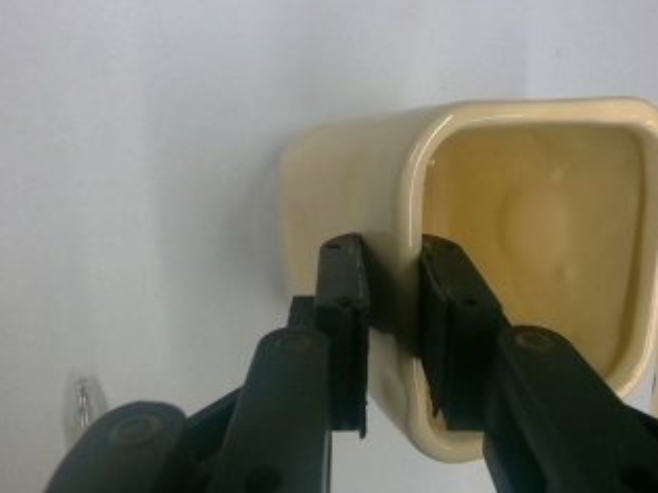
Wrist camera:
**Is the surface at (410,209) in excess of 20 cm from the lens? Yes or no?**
no

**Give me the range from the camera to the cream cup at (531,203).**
The estimated depth of the cream cup at (531,203) from the camera is 15.4 cm.

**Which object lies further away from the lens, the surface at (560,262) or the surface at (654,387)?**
Given the surface at (560,262) and the surface at (654,387), the farther one from the lens is the surface at (654,387).

